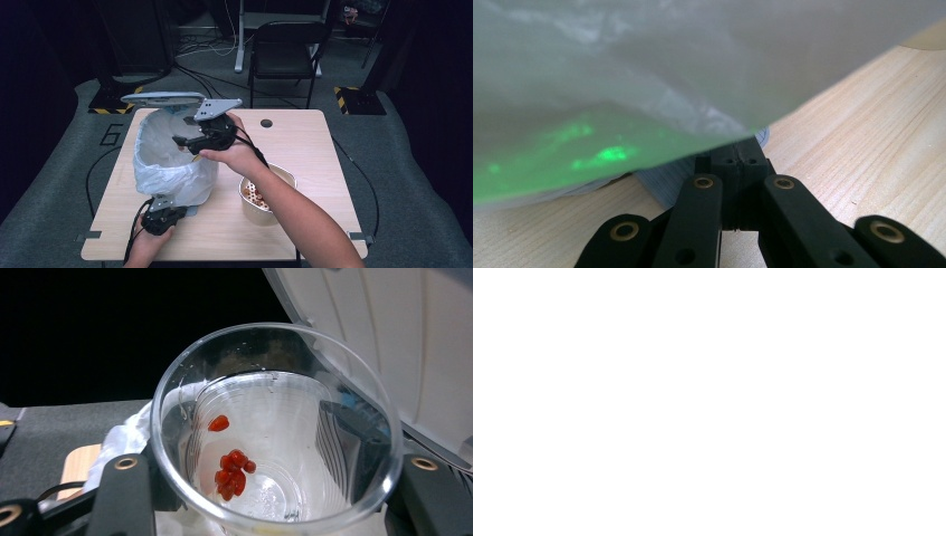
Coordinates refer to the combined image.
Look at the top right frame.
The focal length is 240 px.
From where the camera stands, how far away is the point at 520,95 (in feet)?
0.314

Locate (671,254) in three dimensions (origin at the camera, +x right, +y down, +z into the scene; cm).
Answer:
(-0.8, 2.4, 4.8)

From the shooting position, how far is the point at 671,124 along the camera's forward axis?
0.107 metres

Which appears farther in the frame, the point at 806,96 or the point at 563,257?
the point at 806,96

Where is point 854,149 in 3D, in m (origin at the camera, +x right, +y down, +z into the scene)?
(0.087, 0.009, 0.145)

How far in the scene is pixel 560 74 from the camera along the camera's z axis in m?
0.098

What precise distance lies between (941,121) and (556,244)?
0.800ft

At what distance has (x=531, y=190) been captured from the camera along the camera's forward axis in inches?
3.58

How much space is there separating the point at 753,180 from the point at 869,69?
169 mm

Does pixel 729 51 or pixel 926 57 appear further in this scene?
pixel 926 57

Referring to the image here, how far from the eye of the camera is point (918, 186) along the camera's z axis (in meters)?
0.138

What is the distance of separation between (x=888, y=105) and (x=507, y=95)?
22.0 cm

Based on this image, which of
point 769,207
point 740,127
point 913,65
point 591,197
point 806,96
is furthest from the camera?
point 913,65

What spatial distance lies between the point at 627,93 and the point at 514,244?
0.249 feet

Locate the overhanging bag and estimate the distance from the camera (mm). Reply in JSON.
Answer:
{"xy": [640, 84], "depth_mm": 105}

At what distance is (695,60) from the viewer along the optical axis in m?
0.109

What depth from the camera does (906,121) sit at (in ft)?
0.541

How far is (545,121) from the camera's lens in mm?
98
